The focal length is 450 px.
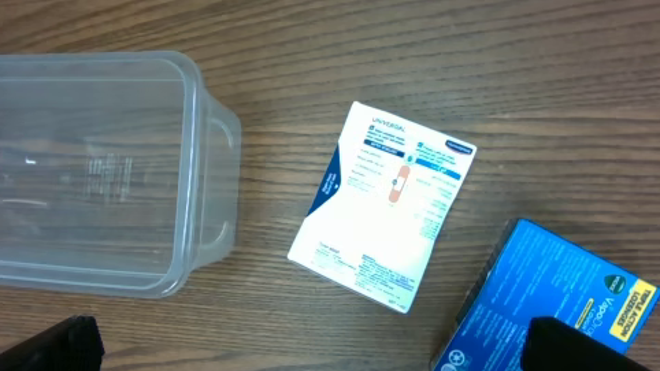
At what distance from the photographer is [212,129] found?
0.237 metres

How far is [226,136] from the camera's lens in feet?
0.991

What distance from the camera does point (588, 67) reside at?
293 millimetres

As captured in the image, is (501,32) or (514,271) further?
(501,32)

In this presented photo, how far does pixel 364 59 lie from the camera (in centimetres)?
31.8

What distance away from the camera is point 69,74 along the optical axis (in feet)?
0.868

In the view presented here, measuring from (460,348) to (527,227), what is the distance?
8.1 cm

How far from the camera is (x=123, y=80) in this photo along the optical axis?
264mm

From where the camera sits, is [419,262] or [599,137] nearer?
[419,262]

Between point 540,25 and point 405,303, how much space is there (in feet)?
0.666

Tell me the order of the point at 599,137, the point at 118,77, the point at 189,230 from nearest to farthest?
1. the point at 189,230
2. the point at 118,77
3. the point at 599,137

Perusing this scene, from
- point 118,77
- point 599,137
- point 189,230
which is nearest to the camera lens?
point 189,230

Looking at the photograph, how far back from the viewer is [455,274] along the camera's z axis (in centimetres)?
29.7

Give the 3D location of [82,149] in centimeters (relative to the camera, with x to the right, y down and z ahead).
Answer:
(-20.2, -2.9, 35.0)

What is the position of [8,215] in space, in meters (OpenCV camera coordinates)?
(-0.271, 0.025, 0.357)

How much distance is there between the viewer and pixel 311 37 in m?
0.325

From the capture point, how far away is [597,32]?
29.4 centimetres

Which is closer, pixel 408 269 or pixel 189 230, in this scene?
pixel 189 230

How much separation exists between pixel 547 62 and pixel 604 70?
0.035m

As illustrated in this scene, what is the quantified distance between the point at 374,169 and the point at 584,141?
13.7cm

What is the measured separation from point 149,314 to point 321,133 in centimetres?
18.8

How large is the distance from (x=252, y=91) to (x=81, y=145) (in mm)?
151

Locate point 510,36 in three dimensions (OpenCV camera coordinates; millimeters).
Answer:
(120, -100, 303)
